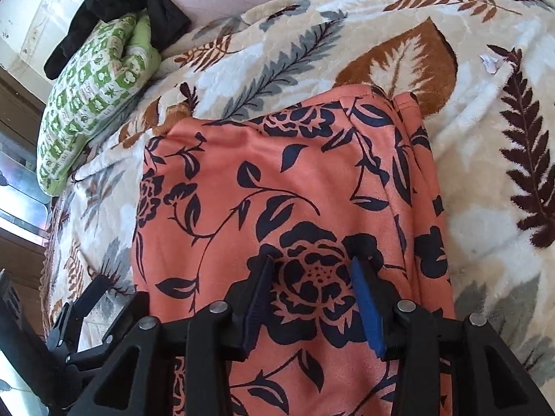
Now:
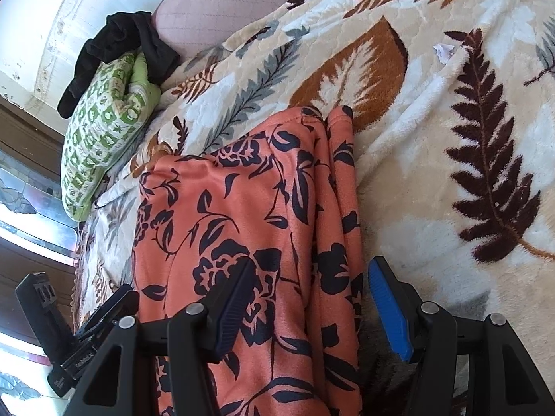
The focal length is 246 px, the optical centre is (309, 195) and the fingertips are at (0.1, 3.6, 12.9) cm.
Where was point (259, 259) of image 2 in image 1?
[348, 246]
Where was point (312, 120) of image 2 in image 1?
[382, 100]
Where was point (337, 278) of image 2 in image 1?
[438, 261]
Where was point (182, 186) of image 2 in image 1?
[205, 156]
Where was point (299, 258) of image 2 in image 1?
[406, 243]
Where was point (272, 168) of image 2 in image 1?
[350, 143]
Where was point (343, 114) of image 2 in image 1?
[412, 100]
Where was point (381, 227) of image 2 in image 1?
[451, 214]
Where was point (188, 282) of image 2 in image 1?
[239, 275]
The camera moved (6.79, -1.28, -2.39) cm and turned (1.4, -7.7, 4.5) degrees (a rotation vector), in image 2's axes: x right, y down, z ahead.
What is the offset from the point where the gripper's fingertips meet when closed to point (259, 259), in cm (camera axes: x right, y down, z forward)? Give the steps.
In image 1: (348, 246)
Lens distortion: small
With the camera's turn undone = (348, 246) rotated by (-1.4, 7.7, -4.5) degrees = (387, 249)
Shift in x = 387 - 259 = 128 px
Pixels from centre = 387 - 309 = 78 px
Depth = (focal length * move right - pixels from centre * move ahead) / shift = (246 * 6.79 - 78 * (-2.39)) / 128 = (1670.34 - (-186.42)) / 128 = 1856.76 / 128 = 14.5 cm
Right of the camera ~ -3.1 cm
Down from the camera ~ 4.0 cm
From the fingertips = (right, down, depth) - fingertips = (-3.1, 4.0, 14.5) - (0.1, 3.6, 12.9) = (-3.2, 0.4, 1.6) cm
Between the fingers? maybe
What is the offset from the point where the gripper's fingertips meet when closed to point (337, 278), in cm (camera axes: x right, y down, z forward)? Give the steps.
In image 1: (438, 261)
Lens distortion: too large to triangulate
Depth ~ 12.3 cm
Right of the camera = (x - centre x) * depth / focal length = (337 - 309) * 12.3 / 246 = 1.4 cm
Down from the camera = (y - centre y) * depth / focal length = (278 - 195) * 12.3 / 246 = 4.2 cm
From the fingertips = (right, down, depth) - fingertips = (1.4, 4.2, 12.3) - (0.1, 3.6, 12.9) = (1.3, 0.6, -0.6) cm
Between the fingers? yes
